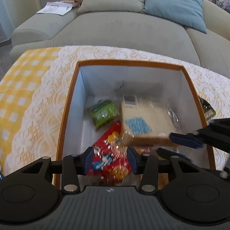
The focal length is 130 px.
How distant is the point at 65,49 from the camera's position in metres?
0.430

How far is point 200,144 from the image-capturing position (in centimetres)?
13.7

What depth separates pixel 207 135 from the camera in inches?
5.03

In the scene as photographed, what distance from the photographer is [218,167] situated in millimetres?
235

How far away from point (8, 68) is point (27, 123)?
1316 mm

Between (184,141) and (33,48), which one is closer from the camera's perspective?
(184,141)

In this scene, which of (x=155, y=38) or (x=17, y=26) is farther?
(x=17, y=26)

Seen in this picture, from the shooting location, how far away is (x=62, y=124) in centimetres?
16.4

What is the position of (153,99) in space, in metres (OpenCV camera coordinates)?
(0.085, -0.033, 0.284)

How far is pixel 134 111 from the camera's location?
0.244 m

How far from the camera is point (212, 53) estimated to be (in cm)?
48.4

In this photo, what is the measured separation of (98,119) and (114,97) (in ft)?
0.274

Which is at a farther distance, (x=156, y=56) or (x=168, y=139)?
(x=156, y=56)

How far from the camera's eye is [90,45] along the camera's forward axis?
1.437ft

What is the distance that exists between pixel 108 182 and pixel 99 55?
0.372 m

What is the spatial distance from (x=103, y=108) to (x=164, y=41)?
1.467ft

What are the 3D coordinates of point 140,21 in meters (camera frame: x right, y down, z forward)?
(0.138, -0.490, 0.558)
